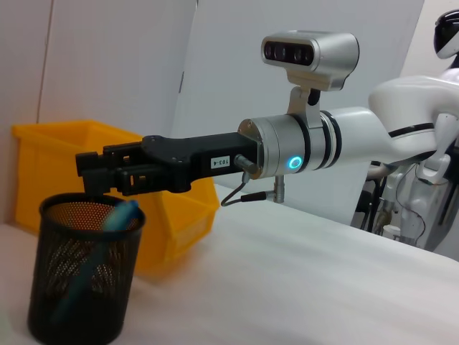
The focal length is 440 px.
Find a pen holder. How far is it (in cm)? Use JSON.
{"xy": [74, 217], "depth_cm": 39.7}
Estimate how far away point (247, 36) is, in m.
0.838
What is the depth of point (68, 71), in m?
0.553
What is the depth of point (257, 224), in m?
0.717
